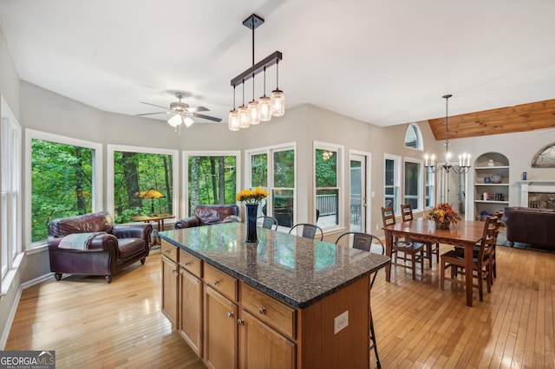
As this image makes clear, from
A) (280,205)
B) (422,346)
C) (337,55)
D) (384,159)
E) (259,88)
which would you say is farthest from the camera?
(384,159)

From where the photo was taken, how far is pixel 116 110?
15.5ft

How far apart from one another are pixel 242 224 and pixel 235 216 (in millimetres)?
2108

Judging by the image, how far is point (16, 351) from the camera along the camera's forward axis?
2.08 m

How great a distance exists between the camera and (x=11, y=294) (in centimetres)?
269

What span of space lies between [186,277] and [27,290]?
9.52 feet

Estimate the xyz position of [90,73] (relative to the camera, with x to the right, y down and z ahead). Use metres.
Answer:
(-2.34, -1.40, 3.16)

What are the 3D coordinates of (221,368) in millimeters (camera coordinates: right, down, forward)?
(-372, 1226, 1678)

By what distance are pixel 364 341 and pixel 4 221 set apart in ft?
12.0

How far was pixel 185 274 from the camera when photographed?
211 cm

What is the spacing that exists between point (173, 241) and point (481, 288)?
3518 mm

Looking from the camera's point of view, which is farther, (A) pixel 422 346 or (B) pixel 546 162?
(B) pixel 546 162

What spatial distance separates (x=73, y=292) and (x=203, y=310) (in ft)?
8.56

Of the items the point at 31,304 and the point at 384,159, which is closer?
the point at 31,304

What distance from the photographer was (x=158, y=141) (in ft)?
17.8

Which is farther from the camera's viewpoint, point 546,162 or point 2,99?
point 546,162

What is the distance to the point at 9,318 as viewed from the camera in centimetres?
251

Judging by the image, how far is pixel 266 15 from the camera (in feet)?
6.74

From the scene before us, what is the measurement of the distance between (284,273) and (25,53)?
3.55 meters

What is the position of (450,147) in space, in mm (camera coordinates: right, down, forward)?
(5899, -1257, 8602)

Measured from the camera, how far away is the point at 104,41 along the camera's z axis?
8.05 feet

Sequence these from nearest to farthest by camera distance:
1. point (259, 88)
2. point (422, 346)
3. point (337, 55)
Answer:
point (422, 346) < point (337, 55) < point (259, 88)

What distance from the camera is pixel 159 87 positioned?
3598mm
